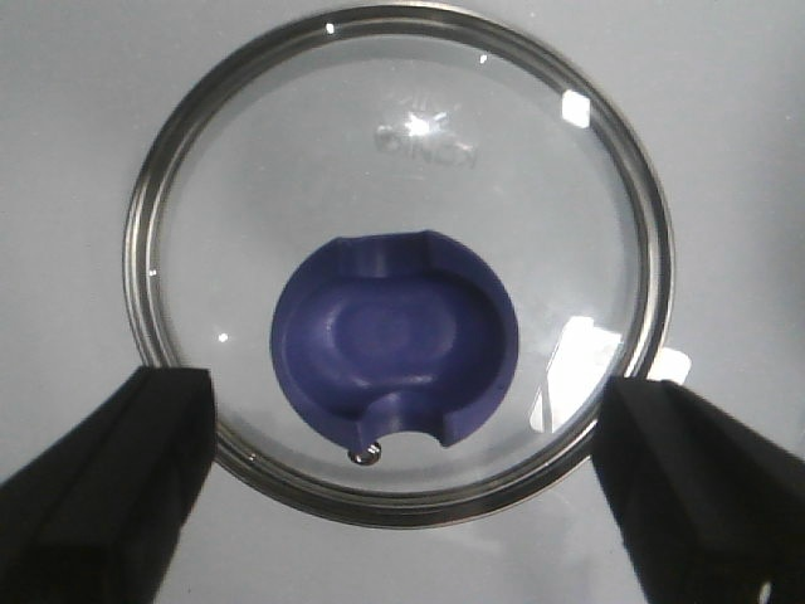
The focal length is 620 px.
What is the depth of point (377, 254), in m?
0.153
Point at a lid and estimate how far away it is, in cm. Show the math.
Location: (365, 126)
Edges: (242, 48), (558, 476)
Size in pixels = √((558 - 242)² + (476 - 48)²) = 532 px
Actual size ≈ 17.8 cm
Depth = focal length · actual size / size in pixels = 620 · 17.8 / 532 = 20.7 cm
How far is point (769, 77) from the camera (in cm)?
19.3
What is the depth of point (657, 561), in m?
0.080
